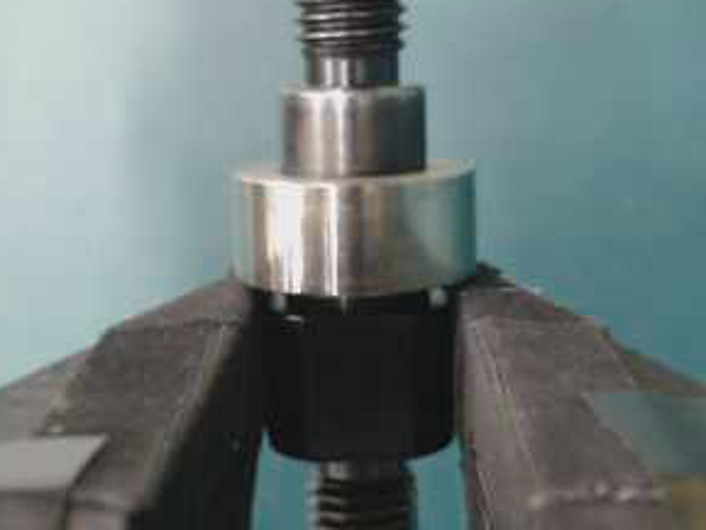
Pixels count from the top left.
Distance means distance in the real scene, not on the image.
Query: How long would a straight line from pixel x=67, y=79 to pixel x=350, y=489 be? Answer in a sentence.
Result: From pixel x=67, y=79 to pixel x=350, y=489 it is 10.4 cm.
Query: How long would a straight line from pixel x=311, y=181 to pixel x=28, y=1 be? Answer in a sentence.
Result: From pixel x=311, y=181 to pixel x=28, y=1 it is 11.2 cm.
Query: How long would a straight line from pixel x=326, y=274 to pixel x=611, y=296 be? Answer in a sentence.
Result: From pixel x=326, y=274 to pixel x=611, y=296 it is 8.7 cm.
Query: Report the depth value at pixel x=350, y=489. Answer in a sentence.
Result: Pixel x=350, y=489 has a depth from the camera of 15.3 cm.
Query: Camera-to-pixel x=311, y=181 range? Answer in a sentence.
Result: The camera is separated from pixel x=311, y=181 by 14.0 cm.
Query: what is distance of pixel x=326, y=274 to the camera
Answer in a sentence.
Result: The camera's distance to pixel x=326, y=274 comes out to 14.2 cm.
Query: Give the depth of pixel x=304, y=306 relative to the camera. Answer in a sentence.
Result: From where the picture was taken, pixel x=304, y=306 is about 14.5 cm away.
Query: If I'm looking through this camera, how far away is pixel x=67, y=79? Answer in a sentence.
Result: Relative to the camera, pixel x=67, y=79 sits at a depth of 23.5 cm.
